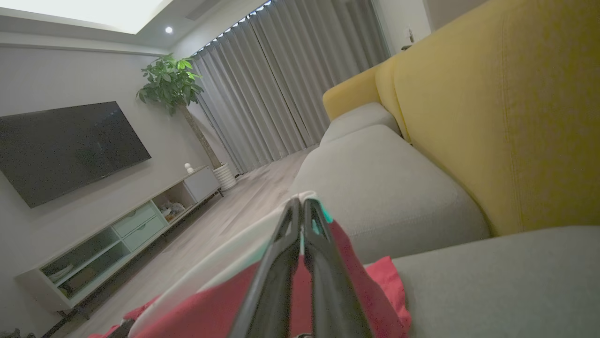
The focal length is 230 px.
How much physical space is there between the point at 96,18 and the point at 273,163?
2671 millimetres

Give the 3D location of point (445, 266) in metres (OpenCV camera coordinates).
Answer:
(0.206, 0.112, 0.324)

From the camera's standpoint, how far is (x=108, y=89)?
100.19 inches

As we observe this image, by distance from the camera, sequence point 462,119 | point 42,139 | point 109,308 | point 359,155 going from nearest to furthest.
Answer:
point 462,119 < point 359,155 < point 109,308 < point 42,139

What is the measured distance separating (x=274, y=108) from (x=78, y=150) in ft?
8.001

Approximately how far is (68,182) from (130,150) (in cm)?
69.0

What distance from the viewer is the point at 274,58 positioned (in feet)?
10.925

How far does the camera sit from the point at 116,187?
2340 mm

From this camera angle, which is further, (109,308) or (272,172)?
(272,172)

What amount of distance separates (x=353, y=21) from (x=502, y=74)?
3299 millimetres

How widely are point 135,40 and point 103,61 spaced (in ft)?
2.072

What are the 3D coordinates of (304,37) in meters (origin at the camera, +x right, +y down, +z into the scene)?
(0.056, -2.057, 3.138)

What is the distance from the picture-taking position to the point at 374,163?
0.814 meters

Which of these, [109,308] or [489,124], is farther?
[109,308]

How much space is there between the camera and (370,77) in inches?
94.20

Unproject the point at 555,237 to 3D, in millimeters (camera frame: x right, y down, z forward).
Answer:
(346, 67, 296)

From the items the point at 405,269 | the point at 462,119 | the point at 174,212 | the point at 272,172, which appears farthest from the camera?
the point at 272,172

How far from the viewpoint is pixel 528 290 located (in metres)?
0.243

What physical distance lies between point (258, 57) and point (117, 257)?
10.024 feet

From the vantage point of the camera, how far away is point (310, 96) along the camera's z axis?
343.1 centimetres

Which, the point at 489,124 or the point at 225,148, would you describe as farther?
the point at 225,148

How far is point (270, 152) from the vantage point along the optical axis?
3910mm

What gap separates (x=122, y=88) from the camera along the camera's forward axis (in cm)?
269.6
